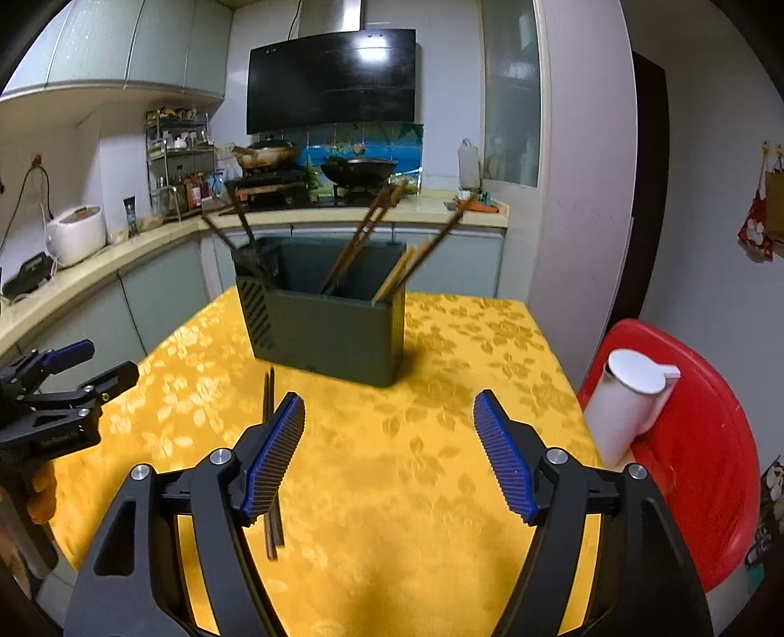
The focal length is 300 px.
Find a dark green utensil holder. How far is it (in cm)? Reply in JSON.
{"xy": [338, 334], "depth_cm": 33.9}
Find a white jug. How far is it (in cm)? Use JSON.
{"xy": [632, 390], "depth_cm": 37.5}
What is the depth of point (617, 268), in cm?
69.8
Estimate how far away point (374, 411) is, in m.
0.328
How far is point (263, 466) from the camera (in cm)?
7.5
